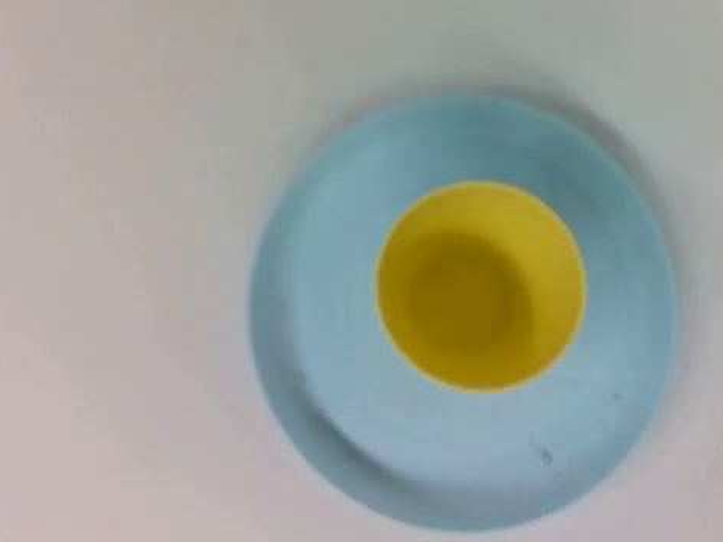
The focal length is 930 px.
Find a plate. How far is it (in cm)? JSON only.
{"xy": [427, 453], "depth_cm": 38.8}
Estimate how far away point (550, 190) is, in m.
0.408
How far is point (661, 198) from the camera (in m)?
0.419
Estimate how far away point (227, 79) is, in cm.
40.7
